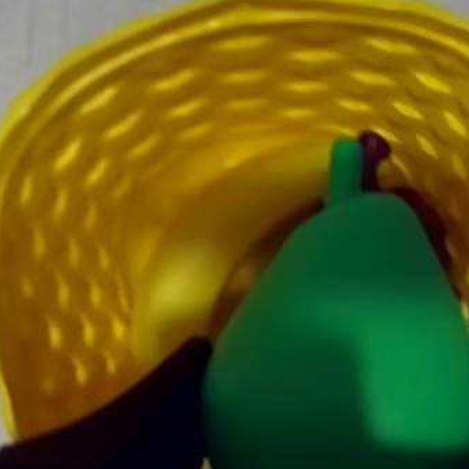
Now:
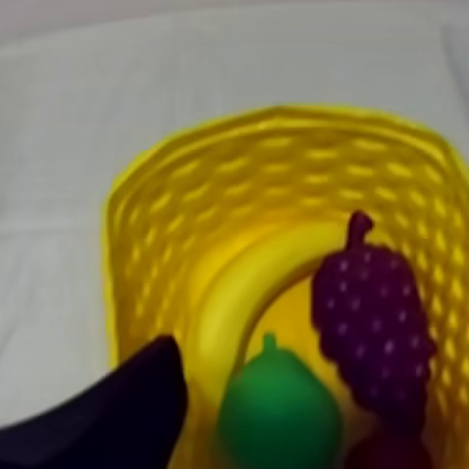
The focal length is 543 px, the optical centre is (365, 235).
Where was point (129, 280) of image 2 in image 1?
[31, 291]
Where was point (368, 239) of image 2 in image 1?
[381, 170]
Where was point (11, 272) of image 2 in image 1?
out of view
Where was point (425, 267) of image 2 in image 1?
[459, 217]
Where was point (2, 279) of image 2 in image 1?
out of view
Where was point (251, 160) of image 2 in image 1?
[203, 70]
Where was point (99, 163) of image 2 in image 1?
[12, 54]
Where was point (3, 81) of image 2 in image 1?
out of view
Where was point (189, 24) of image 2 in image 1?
out of view
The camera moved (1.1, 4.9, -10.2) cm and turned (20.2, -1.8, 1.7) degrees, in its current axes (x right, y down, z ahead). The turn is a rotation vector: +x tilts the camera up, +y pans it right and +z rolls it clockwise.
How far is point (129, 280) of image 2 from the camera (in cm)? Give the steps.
In image 1: (31, 291)
Lens distortion: too large to triangulate
Depth by eye ≈ 23.4 cm
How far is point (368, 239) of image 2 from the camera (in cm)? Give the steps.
In image 1: (381, 170)
Lens distortion: small
Corrected for the turn = (381, 170) rotated by (-20.2, 1.8, -1.7) degrees = (400, 363)
Shift in y = 363 − 239 = 124 px
Pixels from centre = 363 − 235 = 128 px
Depth = (focal length × move down − pixels from centre × move ahead) / shift = (543 × 4.9 − 128 × (-10.2)) / 124 = (2660.7 − (-1305.6)) / 124 = 3966.3 / 124 = 32.0 cm
